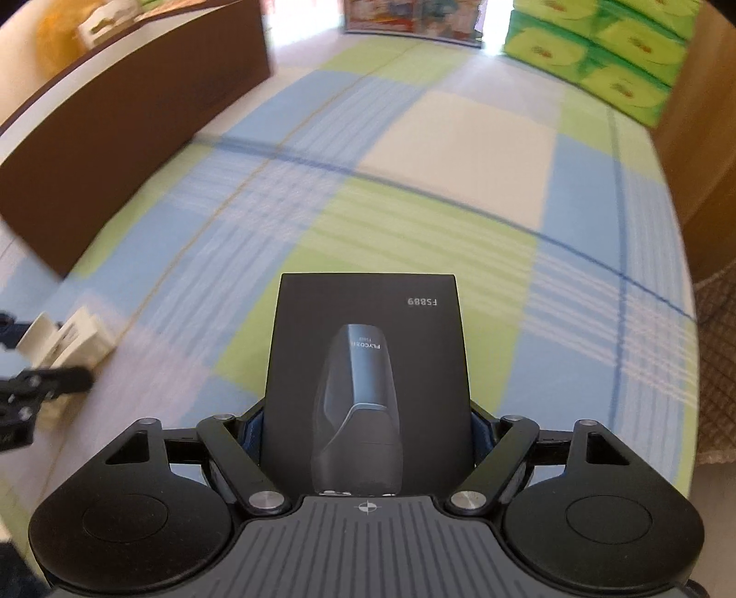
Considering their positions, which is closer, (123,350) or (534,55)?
(123,350)

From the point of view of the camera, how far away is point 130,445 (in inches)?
2.71

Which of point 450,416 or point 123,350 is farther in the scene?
point 123,350

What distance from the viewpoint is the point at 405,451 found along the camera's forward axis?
93 millimetres

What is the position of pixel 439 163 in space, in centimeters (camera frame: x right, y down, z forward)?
(5.9, -11.3, 23.6)

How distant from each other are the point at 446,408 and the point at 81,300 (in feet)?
0.797

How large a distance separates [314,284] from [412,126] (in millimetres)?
211

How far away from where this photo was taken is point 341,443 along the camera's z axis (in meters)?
0.088

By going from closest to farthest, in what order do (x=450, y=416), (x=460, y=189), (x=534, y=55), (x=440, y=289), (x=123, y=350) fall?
(x=450, y=416) → (x=440, y=289) → (x=123, y=350) → (x=460, y=189) → (x=534, y=55)

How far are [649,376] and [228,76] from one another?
1.457 ft

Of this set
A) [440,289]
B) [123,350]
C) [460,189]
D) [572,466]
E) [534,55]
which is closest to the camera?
[572,466]

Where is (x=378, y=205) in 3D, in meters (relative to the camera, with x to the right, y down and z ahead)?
(0.011, -0.070, 0.215)

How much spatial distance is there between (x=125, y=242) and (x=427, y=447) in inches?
9.57

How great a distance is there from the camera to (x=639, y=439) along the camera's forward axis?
5.36 inches

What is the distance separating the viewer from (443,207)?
213 millimetres

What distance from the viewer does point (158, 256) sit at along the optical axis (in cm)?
20.1

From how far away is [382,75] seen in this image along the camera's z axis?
0.311 metres

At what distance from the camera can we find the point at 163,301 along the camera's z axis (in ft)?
0.603

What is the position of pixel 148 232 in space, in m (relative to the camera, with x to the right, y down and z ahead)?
(-0.155, -0.060, 0.213)

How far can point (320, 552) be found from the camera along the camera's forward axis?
44mm

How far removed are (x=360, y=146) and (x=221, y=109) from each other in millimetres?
175

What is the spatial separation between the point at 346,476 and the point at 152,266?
19.1 centimetres
